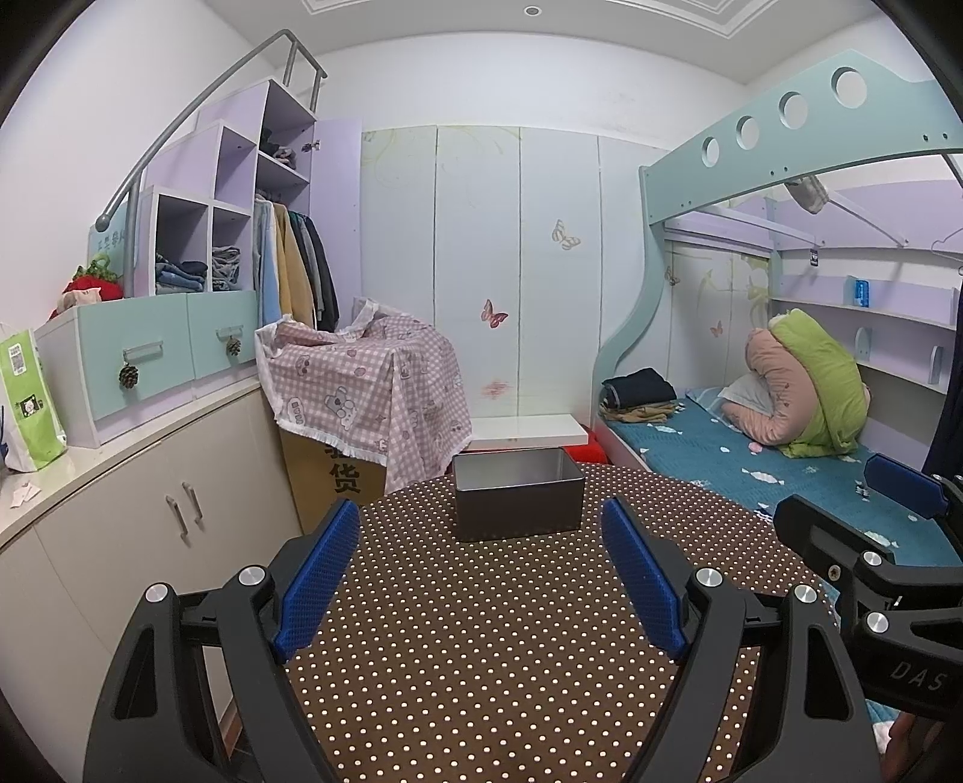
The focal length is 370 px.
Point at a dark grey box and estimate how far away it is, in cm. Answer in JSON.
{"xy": [533, 490], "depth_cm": 39.0}
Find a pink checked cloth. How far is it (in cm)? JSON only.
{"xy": [376, 389], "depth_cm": 99.8}
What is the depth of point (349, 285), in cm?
159.9
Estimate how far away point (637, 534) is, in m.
0.09
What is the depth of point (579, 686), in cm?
20.8
